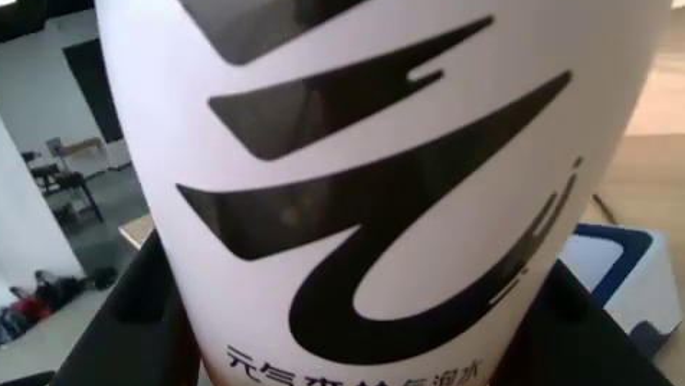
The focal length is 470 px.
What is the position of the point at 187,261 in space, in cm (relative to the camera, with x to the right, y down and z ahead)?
(-2.2, 1.0, 6.7)

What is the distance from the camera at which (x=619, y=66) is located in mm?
53

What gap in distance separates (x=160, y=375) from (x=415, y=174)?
50mm

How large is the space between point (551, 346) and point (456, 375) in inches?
0.66

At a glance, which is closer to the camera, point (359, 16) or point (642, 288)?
point (359, 16)

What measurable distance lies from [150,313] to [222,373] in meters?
0.017

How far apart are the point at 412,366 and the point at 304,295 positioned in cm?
2.1

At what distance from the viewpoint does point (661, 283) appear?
279 mm

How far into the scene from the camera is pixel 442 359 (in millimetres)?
72

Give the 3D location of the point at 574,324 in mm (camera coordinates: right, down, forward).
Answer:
(39, 23, 84)

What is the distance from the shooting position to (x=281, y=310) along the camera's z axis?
0.064 meters

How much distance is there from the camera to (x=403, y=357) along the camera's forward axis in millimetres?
70

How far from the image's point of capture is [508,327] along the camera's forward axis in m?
0.076

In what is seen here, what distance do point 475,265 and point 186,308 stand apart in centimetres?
4.8

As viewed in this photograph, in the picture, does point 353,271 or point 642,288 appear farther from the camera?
point 642,288

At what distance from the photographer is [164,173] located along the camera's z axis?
0.192 feet

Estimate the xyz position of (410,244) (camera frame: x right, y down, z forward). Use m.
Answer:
(0.008, 0.006, 0.058)

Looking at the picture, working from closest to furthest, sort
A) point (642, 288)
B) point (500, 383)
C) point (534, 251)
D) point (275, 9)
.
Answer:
point (275, 9) → point (534, 251) → point (500, 383) → point (642, 288)

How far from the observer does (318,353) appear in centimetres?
6.8

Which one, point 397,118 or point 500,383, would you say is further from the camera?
point 500,383

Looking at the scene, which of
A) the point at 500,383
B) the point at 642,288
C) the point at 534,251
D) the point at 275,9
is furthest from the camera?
the point at 642,288

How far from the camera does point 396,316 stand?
0.064 meters

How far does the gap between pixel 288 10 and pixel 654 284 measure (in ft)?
0.973
